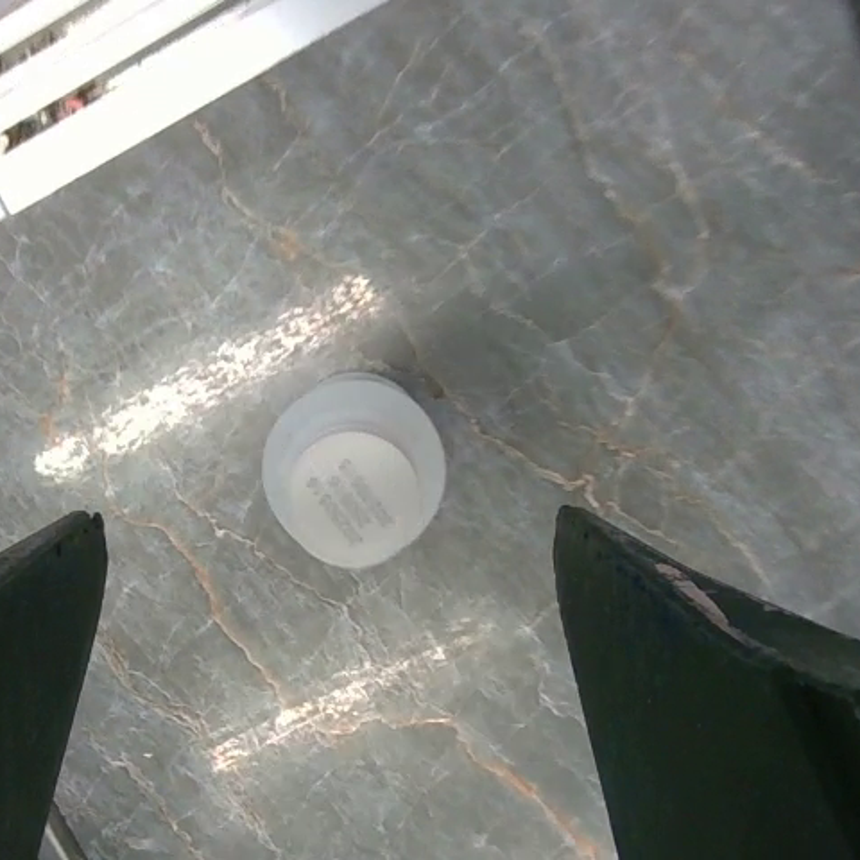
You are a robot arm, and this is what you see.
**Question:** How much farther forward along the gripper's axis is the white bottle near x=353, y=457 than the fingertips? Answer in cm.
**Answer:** 1.5 cm along the approach axis.

